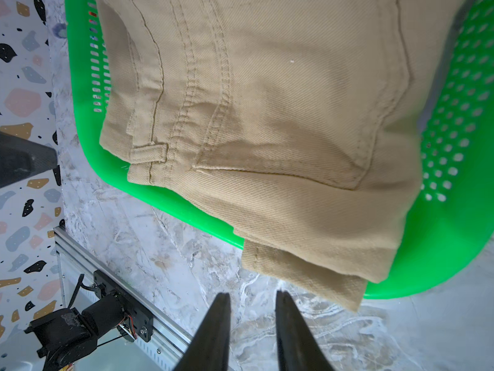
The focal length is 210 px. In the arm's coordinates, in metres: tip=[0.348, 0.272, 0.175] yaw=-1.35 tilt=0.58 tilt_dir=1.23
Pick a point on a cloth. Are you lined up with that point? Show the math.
Cloth: pixel (265, 119)
Spot straight below the gripper: (291, 255)
Offset right in the picture ~ -0.026 m
Offset up in the picture ~ 0.084 m
Picture right, in the arm's axes = (cos(yaw), sin(yaw)) = (cos(-1.35), sin(-1.35)) = (0.219, -0.976)
Picture up, in the arm's axes = (-sin(yaw), cos(yaw)) = (0.976, 0.219)
Move = offset right * picture right + offset up * picture up = -0.026 * (0.219, -0.976) + 0.084 * (0.976, 0.219) = (0.076, 0.044) m
Goal = tip + move = (0.348, 0.272) + (0.076, 0.044) = (0.424, 0.316) m
Distance to move = sqrt(0.076**2 + 0.044**2) = 0.088 m
Lined up (within 0.02 m)? 0.088 >= 0.02, so no
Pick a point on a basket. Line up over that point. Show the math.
Basket: pixel (493, 111)
Spot straight below the gripper: (291, 255)
Offset right in the picture ~ 0.089 m
Offset up in the picture ~ 0.082 m
Picture right, in the arm's axes = (cos(yaw), sin(yaw)) = (cos(-1.35), sin(-1.35)) = (0.219, -0.976)
Picture up, in the arm's axes = (-sin(yaw), cos(yaw)) = (0.976, 0.219)
Move = offset right * picture right + offset up * picture up = 0.089 * (0.219, -0.976) + 0.082 * (0.976, 0.219) = (0.100, -0.069) m
Goal = tip + move = (0.348, 0.272) + (0.100, -0.069) = (0.448, 0.203) m
Distance to move = sqrt(0.100**2 + (-0.069)**2) = 0.121 m
Already lined up (within 0.02 m)? 0.121 >= 0.02, so no
